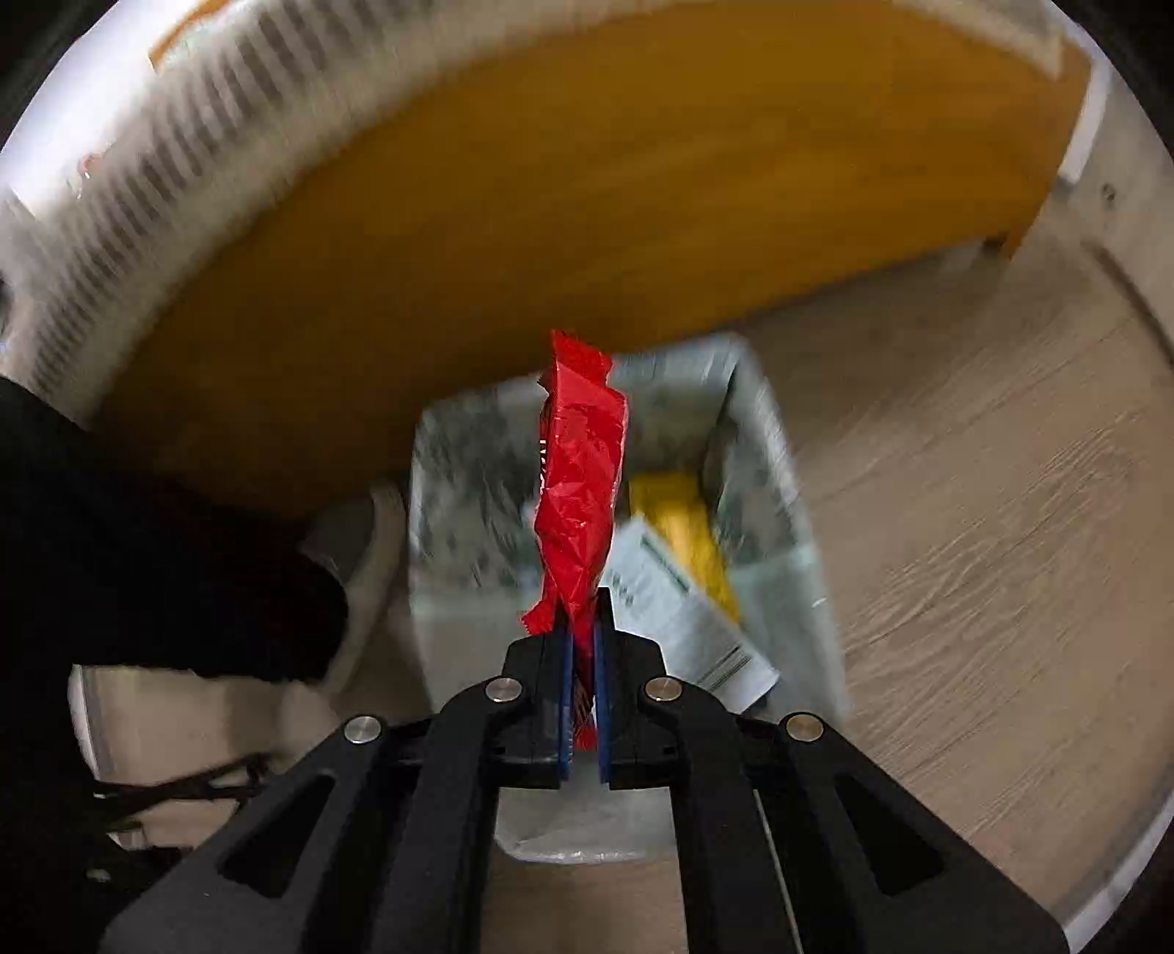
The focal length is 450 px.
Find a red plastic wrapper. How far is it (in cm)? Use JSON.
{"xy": [585, 415], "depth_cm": 11.4}
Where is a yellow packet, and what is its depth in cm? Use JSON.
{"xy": [666, 498], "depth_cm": 35.4}
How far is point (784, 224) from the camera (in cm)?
27.5
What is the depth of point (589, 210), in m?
0.225
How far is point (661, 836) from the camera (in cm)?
18.1
